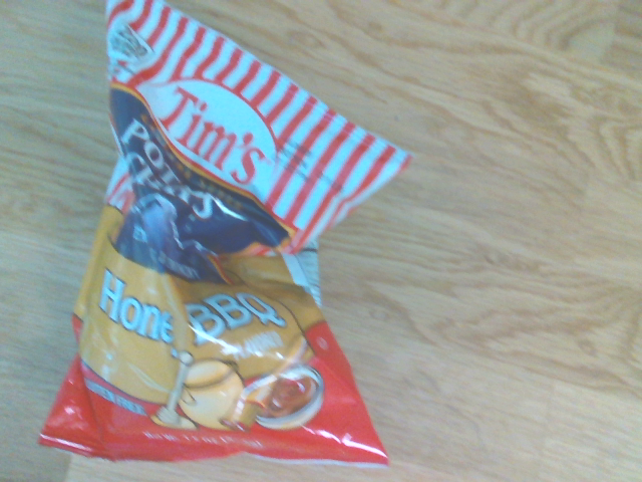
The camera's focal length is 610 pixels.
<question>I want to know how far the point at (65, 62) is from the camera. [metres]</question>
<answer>It's about 0.267 m away.</answer>
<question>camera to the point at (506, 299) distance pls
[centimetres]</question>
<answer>About 28.2 cm from the camera.</answer>
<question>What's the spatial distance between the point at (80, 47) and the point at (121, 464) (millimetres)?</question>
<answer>That's roughly 179 mm.</answer>
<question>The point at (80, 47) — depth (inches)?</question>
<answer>I'd say 10.5 in.</answer>
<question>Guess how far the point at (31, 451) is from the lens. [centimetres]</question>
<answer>Approximately 25.3 cm.</answer>
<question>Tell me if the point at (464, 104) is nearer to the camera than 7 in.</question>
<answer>No</answer>
